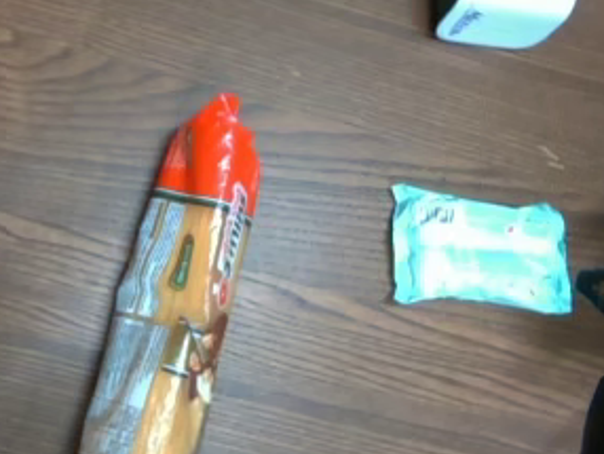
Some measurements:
width of the teal packet more than 0.1 m? Write 1 for yes and 0 for no.
Answer: 0
Which side of the image should the teal packet move toward to become horizontally centred?
Answer: left
